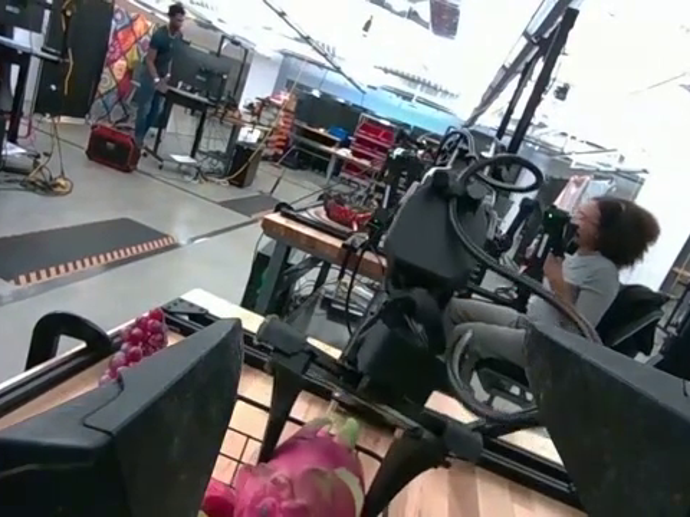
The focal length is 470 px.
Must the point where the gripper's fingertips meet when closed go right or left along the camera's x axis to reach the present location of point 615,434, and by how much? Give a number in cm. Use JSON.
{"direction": "right", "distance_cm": 3.3}

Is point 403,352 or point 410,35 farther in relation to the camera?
point 410,35

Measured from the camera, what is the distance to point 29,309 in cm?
205.8

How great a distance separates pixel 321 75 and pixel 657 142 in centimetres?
343.6

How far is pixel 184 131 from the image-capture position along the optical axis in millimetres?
5341

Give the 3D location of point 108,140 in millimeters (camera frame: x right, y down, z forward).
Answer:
(-2270, -1139, 4473)

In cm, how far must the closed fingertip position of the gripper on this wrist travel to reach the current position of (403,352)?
21.5

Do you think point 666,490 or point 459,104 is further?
point 459,104

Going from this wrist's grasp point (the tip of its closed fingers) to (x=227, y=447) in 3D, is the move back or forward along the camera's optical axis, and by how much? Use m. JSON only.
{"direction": "forward", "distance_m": 0.441}

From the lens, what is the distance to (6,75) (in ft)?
11.047

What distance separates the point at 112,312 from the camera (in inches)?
88.77

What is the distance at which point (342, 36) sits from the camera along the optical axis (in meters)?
4.912

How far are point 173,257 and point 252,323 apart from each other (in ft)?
8.070

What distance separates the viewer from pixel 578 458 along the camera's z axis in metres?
0.085

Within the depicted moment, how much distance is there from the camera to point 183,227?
3673 mm

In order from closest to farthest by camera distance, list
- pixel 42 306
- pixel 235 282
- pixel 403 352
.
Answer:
1. pixel 403 352
2. pixel 42 306
3. pixel 235 282

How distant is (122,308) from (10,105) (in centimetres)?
230.7

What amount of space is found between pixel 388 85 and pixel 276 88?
1.232 metres

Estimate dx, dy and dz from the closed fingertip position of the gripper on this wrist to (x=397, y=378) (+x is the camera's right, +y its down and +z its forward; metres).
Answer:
(0.025, 0.063, 0.213)

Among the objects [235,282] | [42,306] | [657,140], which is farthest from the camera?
[657,140]

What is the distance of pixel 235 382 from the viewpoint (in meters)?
0.099

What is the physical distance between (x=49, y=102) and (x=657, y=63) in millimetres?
5305

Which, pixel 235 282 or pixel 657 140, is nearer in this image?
pixel 235 282

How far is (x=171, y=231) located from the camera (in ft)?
11.569

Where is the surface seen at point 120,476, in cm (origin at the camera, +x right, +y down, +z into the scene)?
(-2.9, 2.8, 5.9)

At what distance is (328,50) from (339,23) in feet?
0.961

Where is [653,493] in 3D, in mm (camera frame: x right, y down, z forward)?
(46, 35, 67)
